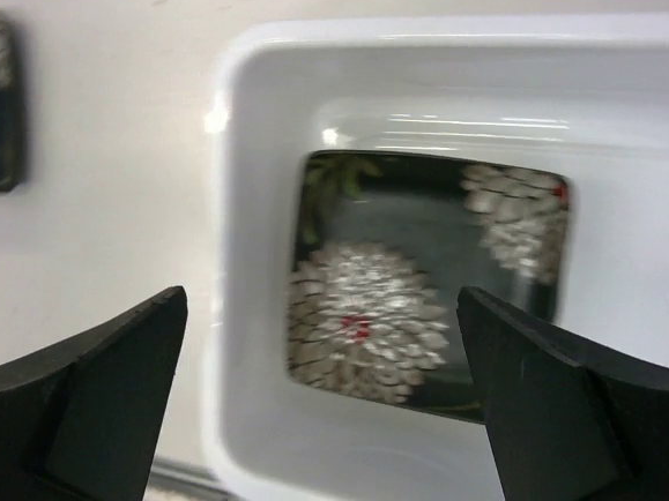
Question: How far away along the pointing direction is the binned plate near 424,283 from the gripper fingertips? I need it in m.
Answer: 0.111

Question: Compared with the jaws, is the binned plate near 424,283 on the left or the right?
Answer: right

